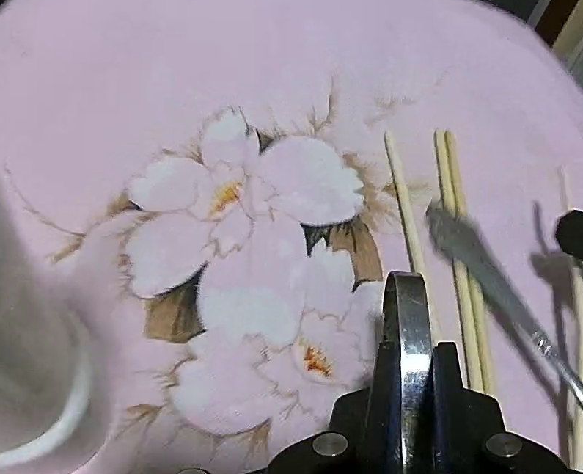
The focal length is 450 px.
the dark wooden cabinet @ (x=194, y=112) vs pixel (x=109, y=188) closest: not found
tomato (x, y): not in this picture
